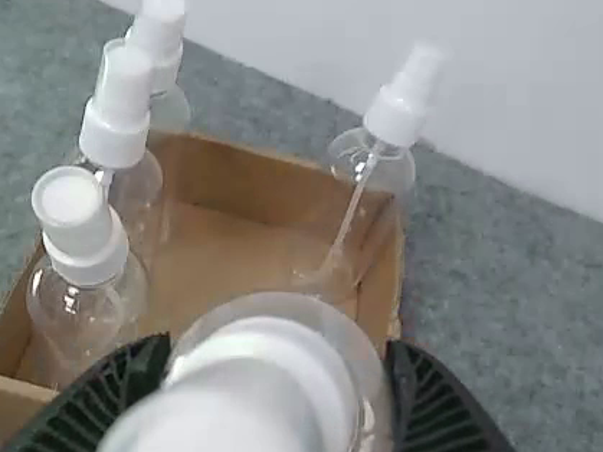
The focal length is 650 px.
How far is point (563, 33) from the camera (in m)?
0.387
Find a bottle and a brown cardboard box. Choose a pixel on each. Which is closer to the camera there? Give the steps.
Bottle: pixel (88, 285), depth: about 20.8 cm
Brown cardboard box: pixel (242, 206), depth: about 37.6 cm
Comparison: 20.8 < 37.6
Closer to the camera: bottle
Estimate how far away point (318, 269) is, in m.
0.367
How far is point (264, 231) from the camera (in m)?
0.381
